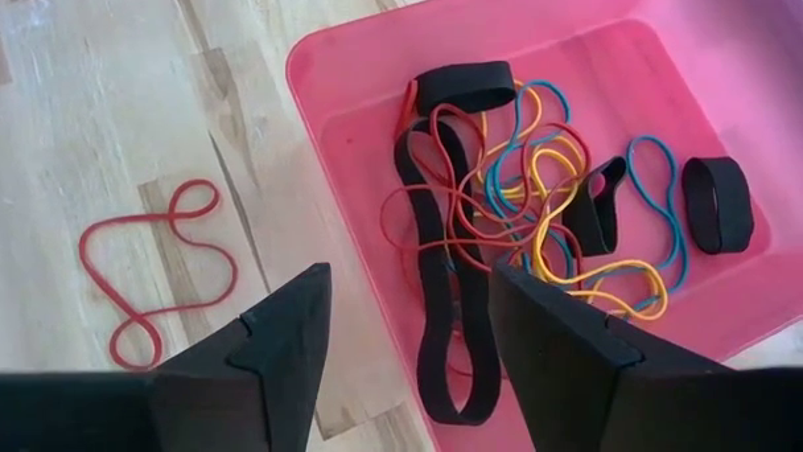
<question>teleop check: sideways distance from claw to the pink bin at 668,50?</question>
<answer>0.181 m to the right.</answer>
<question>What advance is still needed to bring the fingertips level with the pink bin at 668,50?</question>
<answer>About 0.205 m.</answer>
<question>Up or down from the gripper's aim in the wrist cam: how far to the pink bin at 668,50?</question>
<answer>0.058 m up.</answer>
